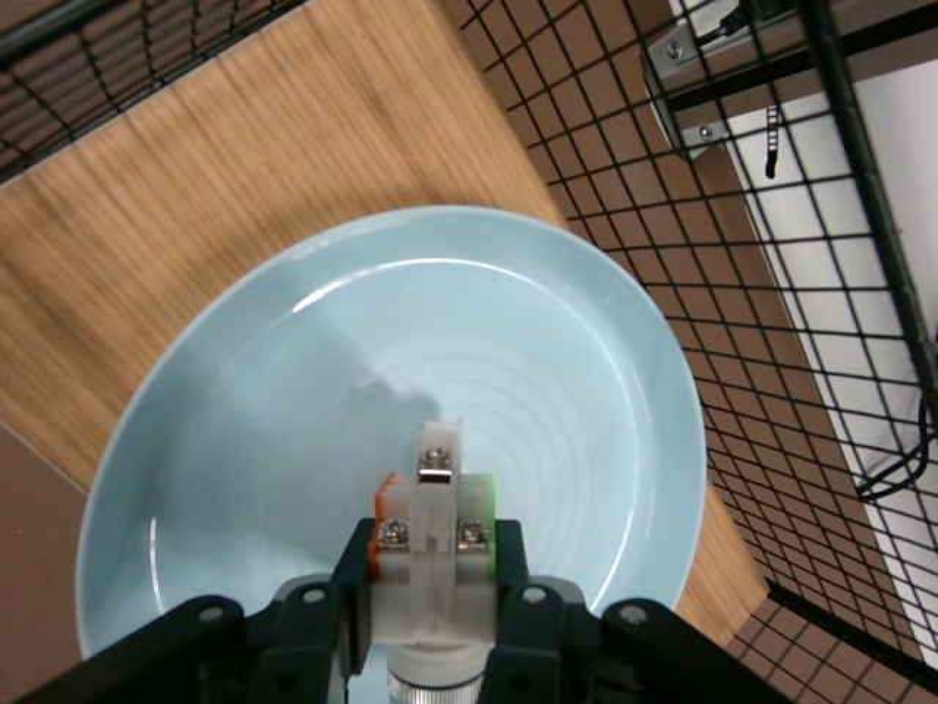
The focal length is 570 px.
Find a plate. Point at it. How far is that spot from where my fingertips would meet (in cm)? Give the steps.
Where the fingertips would meet: at (437, 573), depth ≈ 16.4 cm
Plate: at (557, 352), depth ≈ 18.1 cm
Forward = object depth - fingertip depth = 18.1 - 16.4 = 1.7 cm
Right of the fingertips ≈ 3.7 cm
Down from the fingertips ≈ -6.4 cm
Straight-line distance = sqrt(forward^2 + right^2 + down^2) = sqrt(1.7^2 + 3.7^2 + (-6.4)^2) = 7.6 cm
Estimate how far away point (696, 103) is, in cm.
36.3
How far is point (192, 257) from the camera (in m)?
0.139
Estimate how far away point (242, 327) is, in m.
0.135
